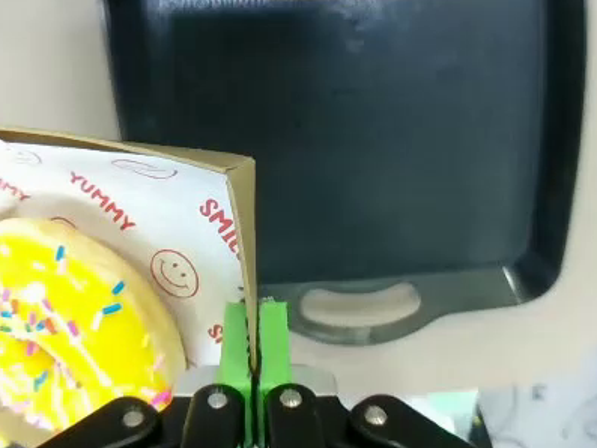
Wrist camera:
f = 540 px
Can you tell how far pixel (41, 18) is from the camera?
(a) 30.1 centimetres
(b) 20.3 centimetres
(c) 9.3 centimetres
(d) 13.7 centimetres
Answer: (a)
Can you tell how far pixel (390, 298) is from the camera?
(a) 20.3 centimetres
(b) 38.9 centimetres
Answer: (b)
Can you tell how far pixel (522, 193) is from the camera?
(a) 16.4 centimetres
(b) 78.7 centimetres
(c) 35.9 centimetres
(d) 172.3 centimetres
Answer: (c)
Can you tell how far pixel (570, 316) is from the camera?
(a) 68.1 centimetres
(b) 181.9 centimetres
(c) 41.7 centimetres
(d) 111.3 centimetres
Answer: (c)
Can you tell how far pixel (409, 69) is from the camera?
(a) 52.6 centimetres
(b) 31.9 centimetres
Answer: (b)
Can you tell how far pixel (278, 32) is from the camera?
(a) 21.8 centimetres
(b) 15.6 centimetres
(c) 30.6 centimetres
Answer: (c)
From the camera, how far is pixel (184, 18)?
(a) 51.8 centimetres
(b) 30.0 centimetres
(c) 89.5 centimetres
Answer: (b)
